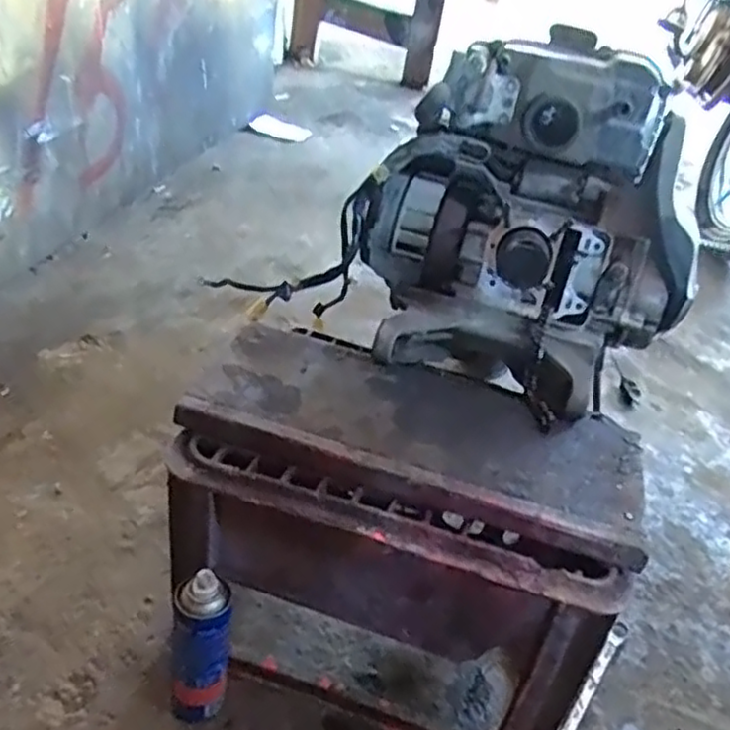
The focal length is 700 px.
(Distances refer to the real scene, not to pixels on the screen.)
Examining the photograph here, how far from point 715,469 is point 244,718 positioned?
32.15 inches

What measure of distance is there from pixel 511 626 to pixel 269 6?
1.696 meters

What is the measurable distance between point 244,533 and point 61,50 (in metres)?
0.900

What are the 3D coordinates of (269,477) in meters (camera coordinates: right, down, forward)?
(-0.082, 0.097, 0.602)

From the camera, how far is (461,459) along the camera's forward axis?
621 millimetres

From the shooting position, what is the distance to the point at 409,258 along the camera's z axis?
0.769 meters

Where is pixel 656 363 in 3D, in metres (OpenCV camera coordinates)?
(0.543, -0.003, 1.299)

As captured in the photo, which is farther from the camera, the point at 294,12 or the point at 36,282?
the point at 294,12

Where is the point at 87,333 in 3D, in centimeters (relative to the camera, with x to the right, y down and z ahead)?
(-46.8, -5.3, 117.6)

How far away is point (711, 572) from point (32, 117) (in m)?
1.217

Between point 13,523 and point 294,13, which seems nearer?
point 13,523

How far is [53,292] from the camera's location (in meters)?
1.246

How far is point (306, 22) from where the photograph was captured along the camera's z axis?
7.697ft

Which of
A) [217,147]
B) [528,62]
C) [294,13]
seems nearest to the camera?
[528,62]

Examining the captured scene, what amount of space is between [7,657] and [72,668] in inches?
2.58

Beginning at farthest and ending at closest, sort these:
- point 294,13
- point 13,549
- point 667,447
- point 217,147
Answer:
point 294,13 > point 217,147 > point 667,447 > point 13,549

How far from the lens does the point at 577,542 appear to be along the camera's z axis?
1.850ft

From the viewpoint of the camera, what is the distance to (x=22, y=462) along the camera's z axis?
3.042ft

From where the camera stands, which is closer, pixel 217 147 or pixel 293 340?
pixel 293 340

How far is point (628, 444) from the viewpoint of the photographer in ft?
2.229

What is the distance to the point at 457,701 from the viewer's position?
74.0cm

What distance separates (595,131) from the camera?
709mm

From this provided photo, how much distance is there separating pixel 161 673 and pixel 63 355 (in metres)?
0.590
